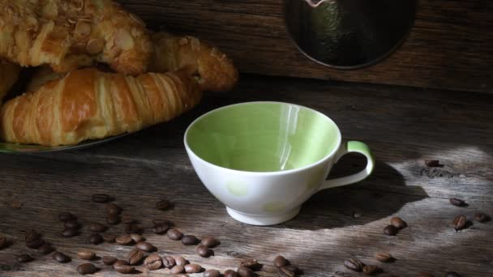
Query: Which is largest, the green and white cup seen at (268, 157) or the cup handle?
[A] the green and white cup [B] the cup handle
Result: A
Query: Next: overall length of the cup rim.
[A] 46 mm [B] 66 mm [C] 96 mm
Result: C
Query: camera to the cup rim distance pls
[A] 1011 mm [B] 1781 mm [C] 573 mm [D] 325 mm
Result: C
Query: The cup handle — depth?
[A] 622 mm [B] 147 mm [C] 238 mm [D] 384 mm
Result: A
